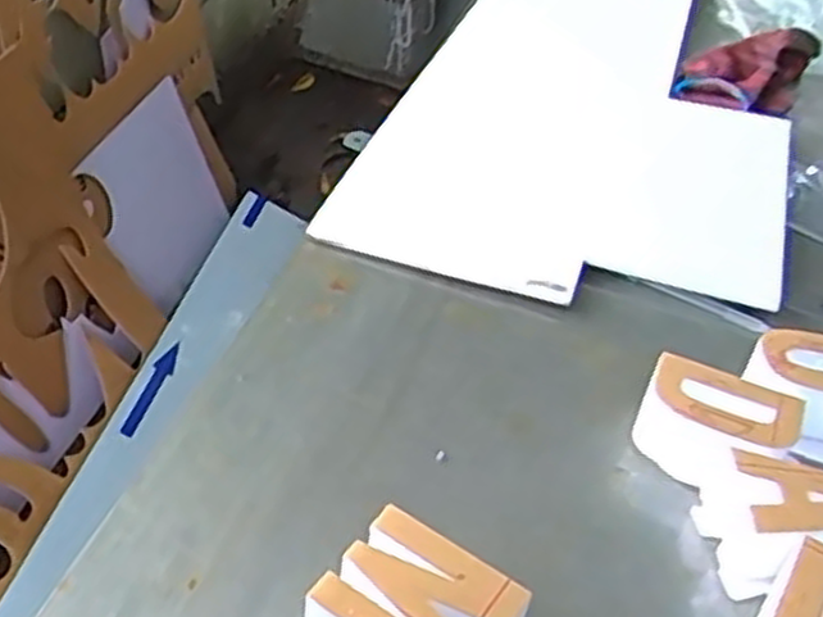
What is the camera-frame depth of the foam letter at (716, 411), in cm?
57.0
